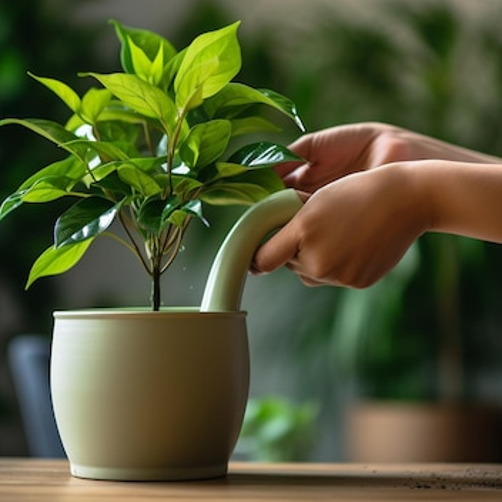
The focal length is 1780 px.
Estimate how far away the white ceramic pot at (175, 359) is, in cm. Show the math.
Opposite edges: (275, 192), (197, 480)
Real span ≈ 21.2 cm
Span in pixels = √((275 − 197)² + (480 − 192)²) = 298 px
Distance from the camera = focal length × real span ÷ span in pixels = 1780 × 21.2 ÷ 298 = 126.6 cm
